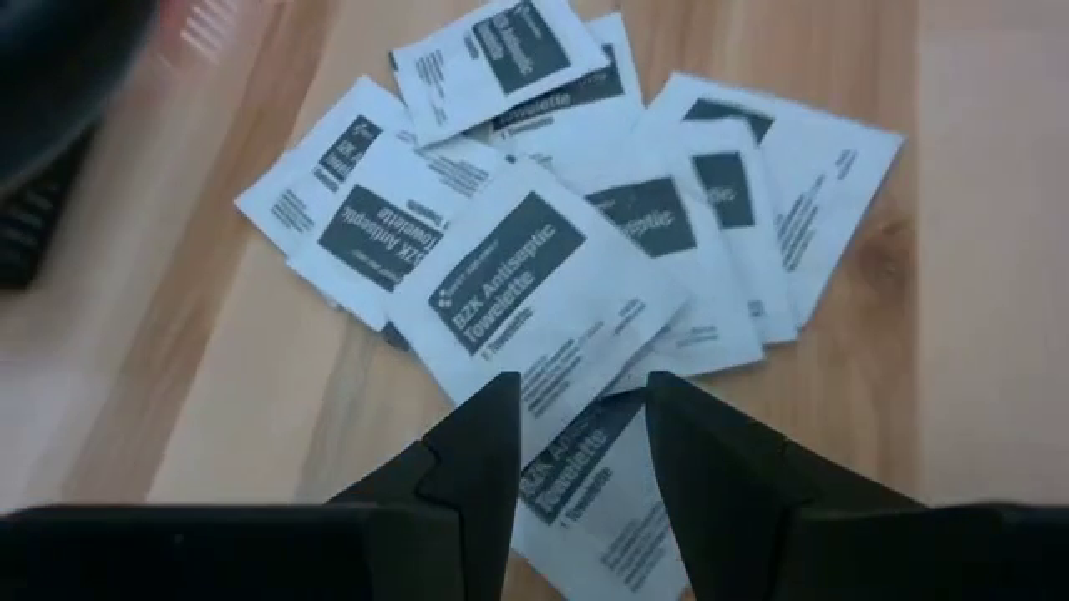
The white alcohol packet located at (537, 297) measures 2.2 inches across.
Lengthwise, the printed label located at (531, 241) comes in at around 1.5 inches.
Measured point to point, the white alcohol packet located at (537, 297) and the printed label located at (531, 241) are 0.6 inches apart.
